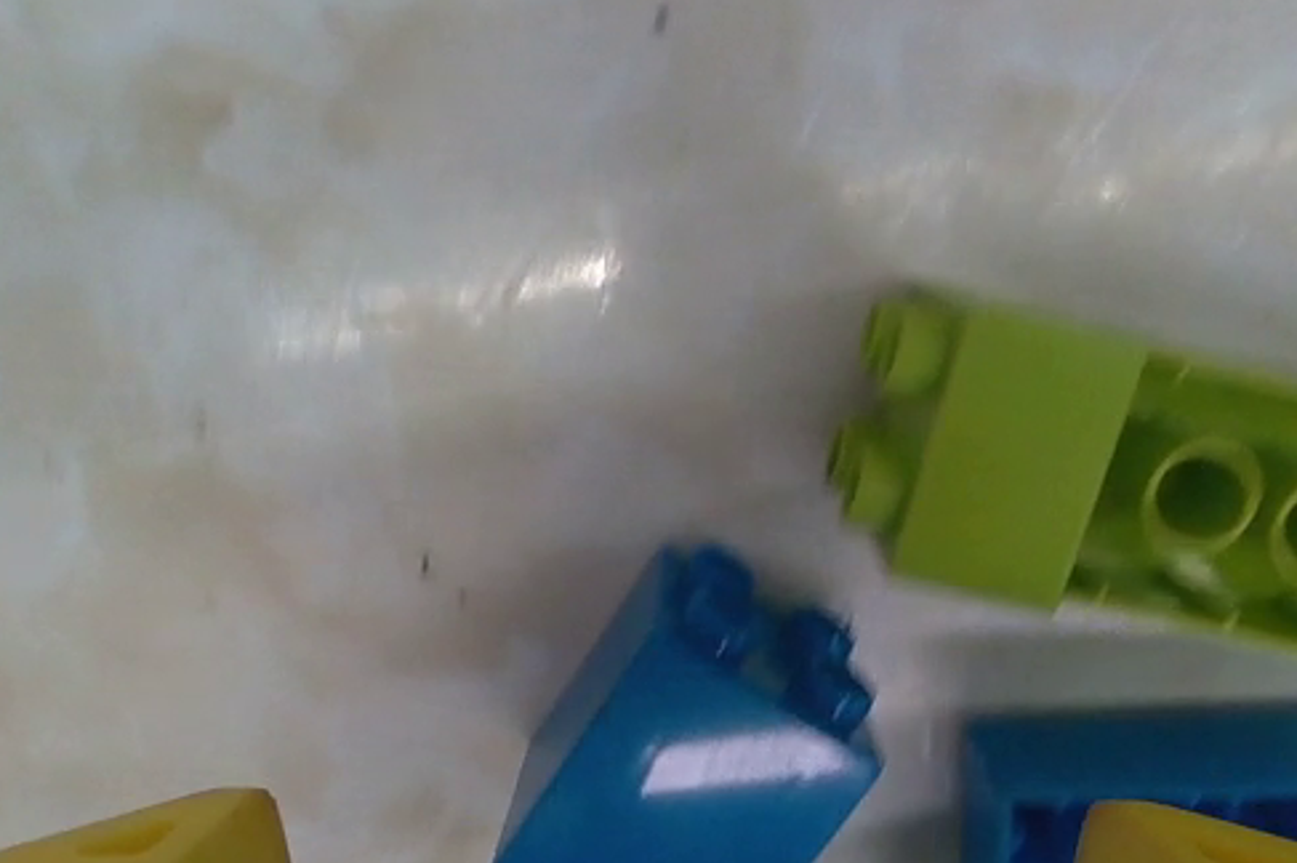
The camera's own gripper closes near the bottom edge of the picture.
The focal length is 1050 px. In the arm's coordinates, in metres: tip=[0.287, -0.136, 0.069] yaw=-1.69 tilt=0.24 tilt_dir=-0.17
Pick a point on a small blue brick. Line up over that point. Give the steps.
Small blue brick: at (691, 765)
Going straight down, the gripper lands at: (678, 716)
Error right in the picture ≈ 0.002 m
Error up in the picture ≈ -0.007 m
Picture right, in the arm's axes = (cos(yaw), sin(yaw)) = (cos(-1.69), sin(-1.69)) = (-0.119, -0.993)
Picture up, in the arm's axes = (-sin(yaw), cos(yaw)) = (0.993, -0.119)
Move = error right × picture right + error up × picture up = 0.002 × (-0.119, -0.993) + (-0.007) × (0.993, -0.119) = (-0.007, -0.001) m
Target = tip + move = (0.287, -0.136) + (-0.007, -0.001) = (0.280, -0.137) m
Length of the move = √((-0.007)² + (-0.001)²) = 0.007 m
Lined up before moving (within 0.02 m)? 0.007 < 0.02, so yes
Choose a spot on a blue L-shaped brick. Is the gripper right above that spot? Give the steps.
Blue L-shaped brick: at (1037, 773)
Going straight down, the gripper lands at: (678, 716)
Error right in the picture ≈ 0.047 m
Error up in the picture ≈ -0.015 m
Picture right, in the arm's axes = (cos(yaw), sin(yaw)) = (cos(-1.69), sin(-1.69)) = (-0.119, -0.993)
Picture up, in the arm's axes = (-sin(yaw), cos(yaw)) = (0.993, -0.119)
Move = error right × picture right + error up × picture up = 0.047 × (-0.119, -0.993) + (-0.015) × (0.993, -0.119) = (-0.020, -0.045) m
Target = tip + move = (0.287, -0.136) + (-0.020, -0.045) = (0.267, -0.181) m
Length of the move = √((-0.020)² + (-0.045)²) = 0.049 m
Lined up (within 0.02 m)? 0.049 ≥ 0.02, so no
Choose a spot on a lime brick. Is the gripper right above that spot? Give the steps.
Lime brick: at (1170, 472)
Going straight down, the gripper lands at: (678, 716)
Error right in the picture ≈ 0.060 m
Error up in the picture ≈ 0.025 m
Picture right, in the arm's axes = (cos(yaw), sin(yaw)) = (cos(-1.69), sin(-1.69)) = (-0.119, -0.993)
Picture up, in the arm's axes = (-sin(yaw), cos(yaw)) = (0.993, -0.119)
Move = error right × picture right + error up × picture up = 0.060 × (-0.119, -0.993) + 0.025 × (0.993, -0.119) = (0.018, -0.063) m
Target = tip + move = (0.287, -0.136) + (0.018, -0.063) = (0.305, -0.199) m
Length of the move = √(0.018² + (-0.063)²) = 0.066 m
Lined up (within 0.02 m)? 0.066 ≥ 0.02, so no
